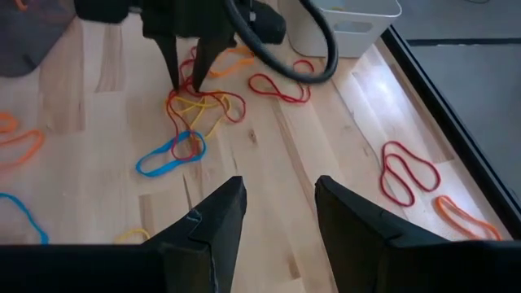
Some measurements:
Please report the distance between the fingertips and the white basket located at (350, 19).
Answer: It measures 303 mm.
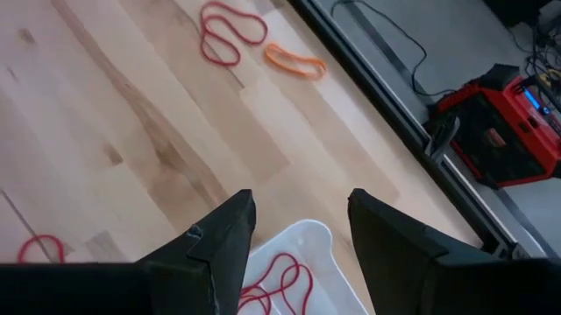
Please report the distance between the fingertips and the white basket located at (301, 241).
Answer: It measures 188 mm.
